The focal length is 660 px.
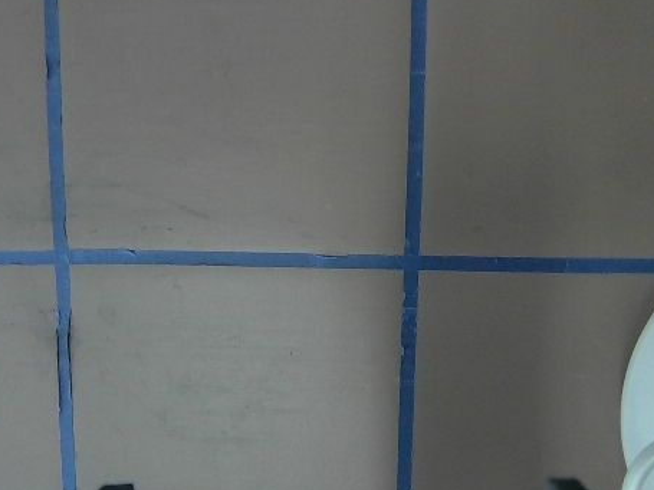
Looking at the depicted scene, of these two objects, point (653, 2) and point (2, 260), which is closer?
point (653, 2)

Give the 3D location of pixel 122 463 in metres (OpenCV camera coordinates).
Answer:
(-0.145, 0.155, 0.462)

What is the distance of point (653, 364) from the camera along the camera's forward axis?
394 mm

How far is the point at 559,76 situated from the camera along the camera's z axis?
419 millimetres

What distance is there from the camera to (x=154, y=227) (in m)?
0.442

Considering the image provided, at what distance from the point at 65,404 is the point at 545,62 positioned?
1.287 ft

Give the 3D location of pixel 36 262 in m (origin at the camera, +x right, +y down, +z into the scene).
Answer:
(-0.201, 0.012, 0.448)

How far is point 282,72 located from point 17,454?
0.329 metres

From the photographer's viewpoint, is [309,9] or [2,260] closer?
[309,9]

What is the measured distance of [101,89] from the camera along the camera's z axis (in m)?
0.433

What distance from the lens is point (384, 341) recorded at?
443 mm

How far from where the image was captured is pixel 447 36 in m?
0.419

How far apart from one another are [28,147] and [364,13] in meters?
0.239

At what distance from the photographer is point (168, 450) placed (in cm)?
45.9

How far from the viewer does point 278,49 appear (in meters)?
0.425

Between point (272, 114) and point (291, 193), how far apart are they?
0.052 meters

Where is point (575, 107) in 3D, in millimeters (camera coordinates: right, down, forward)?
(152, -85, 420)

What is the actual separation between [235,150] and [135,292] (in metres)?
0.119

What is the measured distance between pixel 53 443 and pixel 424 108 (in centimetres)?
34.6

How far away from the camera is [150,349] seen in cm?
45.1
